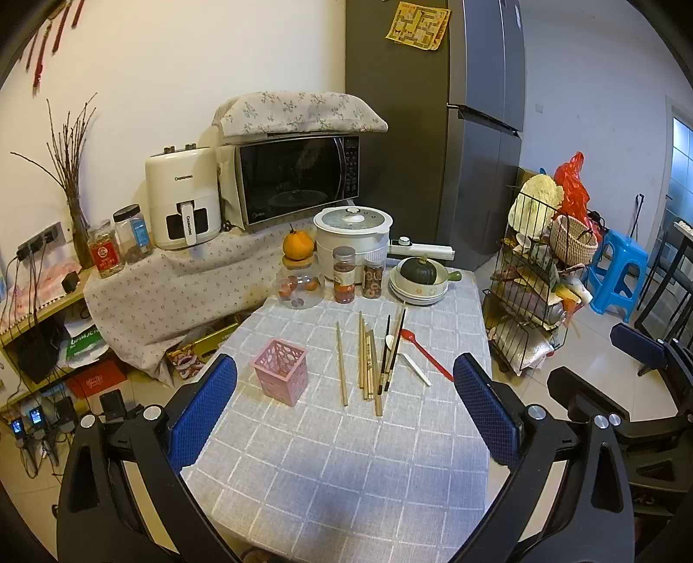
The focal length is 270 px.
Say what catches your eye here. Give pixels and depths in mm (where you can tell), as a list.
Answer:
- cooker (353, 241): 705 mm
- pink holder (280, 376)
- red spoon (427, 350): 587 mm
- white spoon (409, 361): 546 mm

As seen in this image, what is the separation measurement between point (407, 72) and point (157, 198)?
0.957 metres

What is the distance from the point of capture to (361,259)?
2.384ft

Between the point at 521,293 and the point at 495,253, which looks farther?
the point at 495,253

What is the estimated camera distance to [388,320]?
672mm

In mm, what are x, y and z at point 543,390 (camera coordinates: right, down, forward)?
(697, 380, 696)

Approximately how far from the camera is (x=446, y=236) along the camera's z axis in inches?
37.47

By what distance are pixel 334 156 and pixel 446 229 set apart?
1.596 feet

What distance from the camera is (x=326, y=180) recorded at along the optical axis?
2.799 ft

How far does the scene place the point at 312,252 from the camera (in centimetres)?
67.9

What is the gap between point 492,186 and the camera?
104.8 cm

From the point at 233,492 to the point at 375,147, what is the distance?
1.229 meters

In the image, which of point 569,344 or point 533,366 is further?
point 569,344

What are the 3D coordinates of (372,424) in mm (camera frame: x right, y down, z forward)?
(47, 255, 435)

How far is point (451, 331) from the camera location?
636mm

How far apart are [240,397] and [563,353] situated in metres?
1.164

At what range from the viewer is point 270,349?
0.470m

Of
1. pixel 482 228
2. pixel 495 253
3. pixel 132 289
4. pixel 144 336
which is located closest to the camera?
pixel 132 289
